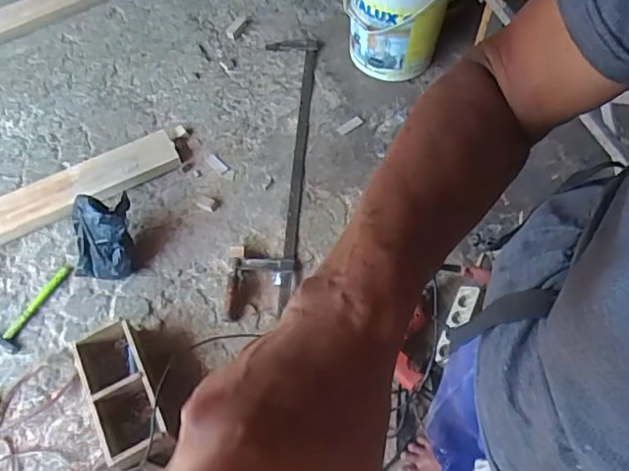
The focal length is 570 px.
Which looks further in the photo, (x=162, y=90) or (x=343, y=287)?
(x=162, y=90)

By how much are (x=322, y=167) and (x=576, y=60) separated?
1.30 meters

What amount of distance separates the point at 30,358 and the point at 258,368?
51.45 inches

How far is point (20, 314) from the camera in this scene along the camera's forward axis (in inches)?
54.79

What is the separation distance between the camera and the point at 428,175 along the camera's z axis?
0.32m

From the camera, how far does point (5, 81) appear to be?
5.860 ft

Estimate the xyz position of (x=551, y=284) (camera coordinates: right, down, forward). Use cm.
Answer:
(17.5, 3.6, 41.5)

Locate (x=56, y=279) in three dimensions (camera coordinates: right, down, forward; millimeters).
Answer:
(-651, 111, 1462)

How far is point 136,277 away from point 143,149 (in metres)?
0.36

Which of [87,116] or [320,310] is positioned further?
[87,116]

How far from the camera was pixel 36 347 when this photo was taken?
53.89 inches

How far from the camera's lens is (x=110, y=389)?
1209 mm

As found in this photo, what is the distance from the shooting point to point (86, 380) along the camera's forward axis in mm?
1234

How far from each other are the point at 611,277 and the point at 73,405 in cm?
127.5

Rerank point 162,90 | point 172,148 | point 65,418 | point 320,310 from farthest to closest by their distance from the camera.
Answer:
1. point 162,90
2. point 172,148
3. point 65,418
4. point 320,310

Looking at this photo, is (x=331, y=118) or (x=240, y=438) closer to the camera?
(x=240, y=438)

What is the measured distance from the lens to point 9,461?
1.24 meters

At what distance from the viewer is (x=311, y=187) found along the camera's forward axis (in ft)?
5.10

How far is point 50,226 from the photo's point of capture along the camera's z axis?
152.0cm

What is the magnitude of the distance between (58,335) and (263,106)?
0.84 metres

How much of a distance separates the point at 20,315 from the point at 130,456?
1.567 ft

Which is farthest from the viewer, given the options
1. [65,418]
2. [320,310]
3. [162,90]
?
[162,90]

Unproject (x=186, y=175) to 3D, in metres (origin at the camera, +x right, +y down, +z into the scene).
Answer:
(-0.357, -0.170, 1.595)
